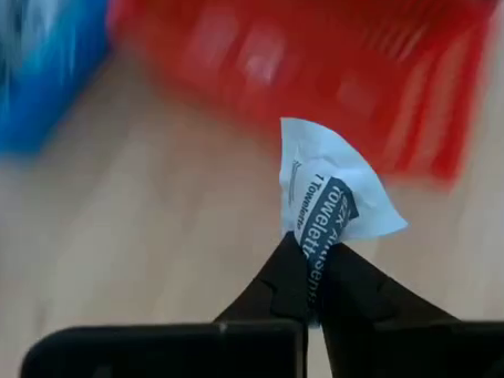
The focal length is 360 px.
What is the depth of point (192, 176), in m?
0.17
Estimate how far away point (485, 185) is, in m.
0.22
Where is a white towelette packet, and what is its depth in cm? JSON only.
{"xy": [338, 206], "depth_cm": 9.3}
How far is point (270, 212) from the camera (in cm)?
18.0
